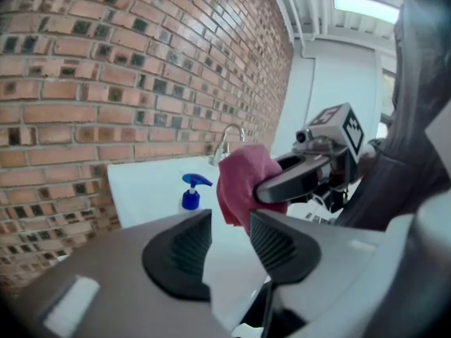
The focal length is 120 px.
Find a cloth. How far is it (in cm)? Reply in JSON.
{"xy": [242, 184], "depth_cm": 13.7}
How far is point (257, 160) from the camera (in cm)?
14.3
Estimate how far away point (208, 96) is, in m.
0.564
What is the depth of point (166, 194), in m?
0.345
